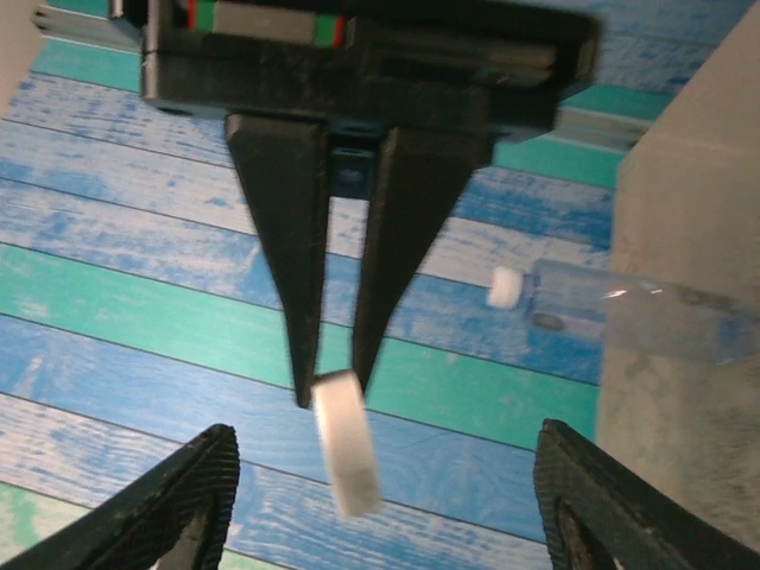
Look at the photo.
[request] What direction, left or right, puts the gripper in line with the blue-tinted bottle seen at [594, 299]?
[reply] right
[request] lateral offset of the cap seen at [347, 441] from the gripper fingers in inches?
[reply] left: 0.4 inches
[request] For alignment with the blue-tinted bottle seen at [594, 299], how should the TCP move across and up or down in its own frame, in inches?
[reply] right: 5.9 inches; down: 3.4 inches
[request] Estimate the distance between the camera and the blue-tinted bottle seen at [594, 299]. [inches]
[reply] 13.1 inches
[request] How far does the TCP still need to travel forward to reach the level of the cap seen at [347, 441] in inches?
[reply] 0.5 inches
